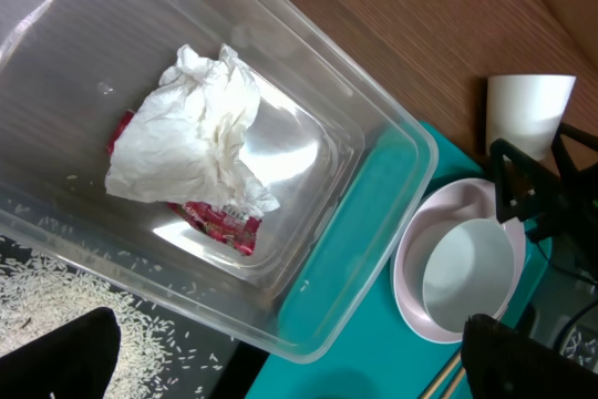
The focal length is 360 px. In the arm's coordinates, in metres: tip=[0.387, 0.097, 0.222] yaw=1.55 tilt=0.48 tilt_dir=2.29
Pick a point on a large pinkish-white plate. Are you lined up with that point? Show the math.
Large pinkish-white plate: pixel (462, 201)
Spot straight below the gripper: (201, 211)
Offset right in the picture: about 0.283 m
Offset up in the picture: about -0.006 m (measured in the arm's xy plane; from this camera angle, the point appears above the landing spot)
Picture right, in the arm's axes = (cos(yaw), sin(yaw)) = (cos(1.55), sin(1.55)) = (0.021, 1.000)
Picture up, in the arm's axes = (-sin(yaw), cos(yaw)) = (-1.000, 0.021)
Move = offset right * picture right + offset up * picture up = 0.283 * (0.021, 1.000) + (-0.006) * (-1.000, 0.021) = (0.012, 0.283) m
Goal = tip + move = (0.387, 0.097) + (0.012, 0.283) = (0.399, 0.380) m
Distance to move = sqrt(0.012^2 + 0.283^2) = 0.283 m
Lined up (within 0.02 m)? 0.283 >= 0.02, so no
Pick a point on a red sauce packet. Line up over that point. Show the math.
Red sauce packet: pixel (226, 225)
Spot straight below the gripper: (201, 211)
Offset right in the picture: about 0.018 m
Offset up in the picture: about -0.012 m
Picture right, in the arm's axes = (cos(yaw), sin(yaw)) = (cos(1.55), sin(1.55)) = (0.021, 1.000)
Picture up, in the arm's axes = (-sin(yaw), cos(yaw)) = (-1.000, 0.021)
Move = offset right * picture right + offset up * picture up = 0.018 * (0.021, 1.000) + (-0.012) * (-1.000, 0.021) = (0.012, 0.018) m
Goal = tip + move = (0.387, 0.097) + (0.012, 0.018) = (0.399, 0.115) m
Distance to move = sqrt(0.012^2 + 0.018^2) = 0.022 m
Lined up before moving (within 0.02 m)? 0.022 >= 0.02, so no
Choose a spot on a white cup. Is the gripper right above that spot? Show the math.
White cup: pixel (528, 98)
Spot straight below the gripper: (201, 211)
Offset right in the picture: about 0.312 m
Offset up in the picture: about 0.101 m
Picture right, in the arm's axes = (cos(yaw), sin(yaw)) = (cos(1.55), sin(1.55)) = (0.021, 1.000)
Picture up, in the arm's axes = (-sin(yaw), cos(yaw)) = (-1.000, 0.021)
Move = offset right * picture right + offset up * picture up = 0.312 * (0.021, 1.000) + 0.101 * (-1.000, 0.021) = (-0.094, 0.314) m
Goal = tip + move = (0.387, 0.097) + (-0.094, 0.314) = (0.293, 0.411) m
Distance to move = sqrt((-0.094)^2 + 0.314^2) = 0.328 m
Lined up (within 0.02 m)? 0.328 >= 0.02, so no
